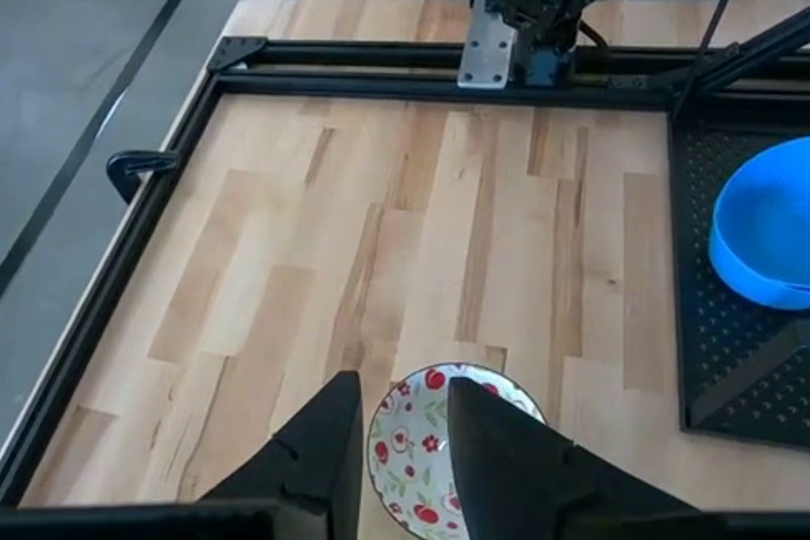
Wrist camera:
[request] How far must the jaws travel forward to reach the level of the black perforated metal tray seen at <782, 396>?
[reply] 243 mm.
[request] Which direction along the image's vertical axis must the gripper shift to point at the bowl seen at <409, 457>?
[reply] Down.
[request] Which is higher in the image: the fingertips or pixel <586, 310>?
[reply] Pixel <586, 310>.
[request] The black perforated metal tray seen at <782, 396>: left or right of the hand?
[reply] Right.
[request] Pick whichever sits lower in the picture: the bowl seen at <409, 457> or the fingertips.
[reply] The bowl seen at <409, 457>.
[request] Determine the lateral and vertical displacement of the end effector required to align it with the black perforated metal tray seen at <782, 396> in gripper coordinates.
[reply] Right 293 mm, down 138 mm.
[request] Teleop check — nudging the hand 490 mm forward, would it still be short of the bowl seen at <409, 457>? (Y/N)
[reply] N.
